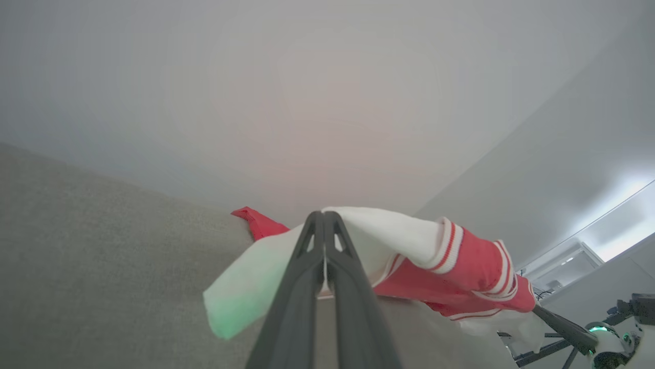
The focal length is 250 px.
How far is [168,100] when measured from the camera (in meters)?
0.381

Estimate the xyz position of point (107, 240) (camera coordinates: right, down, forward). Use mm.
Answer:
(-187, 55, 210)

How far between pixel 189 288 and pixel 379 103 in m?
0.405

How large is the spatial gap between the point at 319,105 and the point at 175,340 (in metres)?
0.370

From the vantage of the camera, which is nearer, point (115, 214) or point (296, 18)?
point (115, 214)

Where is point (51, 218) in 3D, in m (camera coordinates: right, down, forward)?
(-0.222, 0.035, 0.194)

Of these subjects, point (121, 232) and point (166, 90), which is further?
point (166, 90)

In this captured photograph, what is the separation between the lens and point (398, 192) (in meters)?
0.633

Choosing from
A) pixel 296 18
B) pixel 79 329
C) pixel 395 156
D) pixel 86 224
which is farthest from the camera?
pixel 395 156

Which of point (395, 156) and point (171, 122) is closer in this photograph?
point (171, 122)

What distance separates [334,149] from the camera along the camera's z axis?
0.509 meters

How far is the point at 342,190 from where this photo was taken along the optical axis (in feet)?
1.916

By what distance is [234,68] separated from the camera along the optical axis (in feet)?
1.228

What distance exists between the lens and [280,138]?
1.533 ft

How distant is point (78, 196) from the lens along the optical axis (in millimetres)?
221

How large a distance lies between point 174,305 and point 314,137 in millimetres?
347

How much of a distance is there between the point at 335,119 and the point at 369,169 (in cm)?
15.4

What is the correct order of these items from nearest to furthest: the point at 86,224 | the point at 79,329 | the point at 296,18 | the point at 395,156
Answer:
the point at 79,329, the point at 86,224, the point at 296,18, the point at 395,156

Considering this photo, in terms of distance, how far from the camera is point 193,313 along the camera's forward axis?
0.208 m

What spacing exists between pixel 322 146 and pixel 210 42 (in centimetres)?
25.0

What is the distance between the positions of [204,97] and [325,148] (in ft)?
0.750

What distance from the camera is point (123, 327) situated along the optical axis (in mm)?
172

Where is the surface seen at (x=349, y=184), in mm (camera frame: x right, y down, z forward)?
(53, 19, 576)
